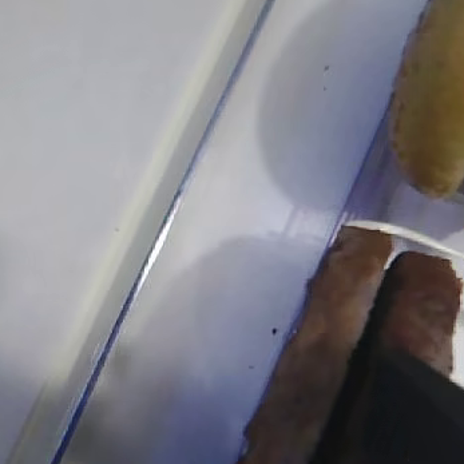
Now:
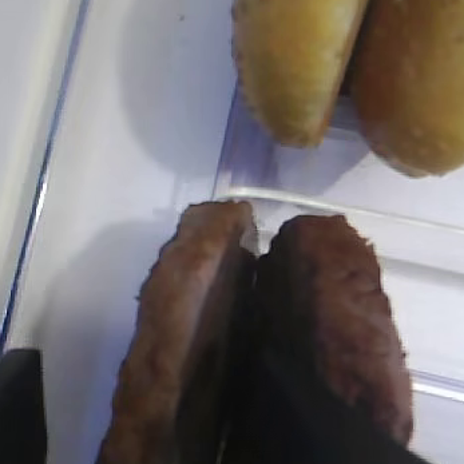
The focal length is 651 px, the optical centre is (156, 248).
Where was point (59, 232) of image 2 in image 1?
[183, 235]
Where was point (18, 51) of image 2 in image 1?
[178, 72]
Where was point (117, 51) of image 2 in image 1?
[265, 88]
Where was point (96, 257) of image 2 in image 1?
[212, 264]
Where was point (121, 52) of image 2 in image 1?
[268, 90]
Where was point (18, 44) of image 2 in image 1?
[179, 67]
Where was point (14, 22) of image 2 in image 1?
[180, 47]
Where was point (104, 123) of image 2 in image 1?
[242, 148]
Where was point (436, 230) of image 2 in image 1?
out of view
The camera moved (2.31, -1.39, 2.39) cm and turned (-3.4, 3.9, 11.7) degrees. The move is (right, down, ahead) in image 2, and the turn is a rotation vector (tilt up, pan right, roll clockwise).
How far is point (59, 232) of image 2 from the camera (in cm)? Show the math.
In image 1: (183, 235)
Lens distortion: small
Corrected for the turn = (183, 235) rotated by (3.4, -3.9, -11.7) degrees = (132, 196)
Parallax in x = 132 - 59 = 73 px
Pixels from centre = 132 - 156 = -24 px
Depth = (focal length * move right - pixels from centre * move ahead) / parallax = (651 * 2.31 - (-24) * 2.39) / 73 = (1503.81 - (-57.36)) / 73 = 1561.17 / 73 = 21.4 cm
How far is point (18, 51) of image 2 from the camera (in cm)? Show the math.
In image 1: (178, 72)
Lens distortion: small
Corrected for the turn = (178, 72) rotated by (3.4, -3.9, -11.7) degrees = (93, 33)
Parallax in x = 93 - 18 = 75 px
Pixels from centre = 93 - 156 = -63 px
Depth = (focal length * move right - pixels from centre * move ahead) / parallax = (651 * 2.31 - (-63) * 2.39) / 75 = (1503.81 - (-150.57)) / 75 = 1654.38 / 75 = 22.1 cm
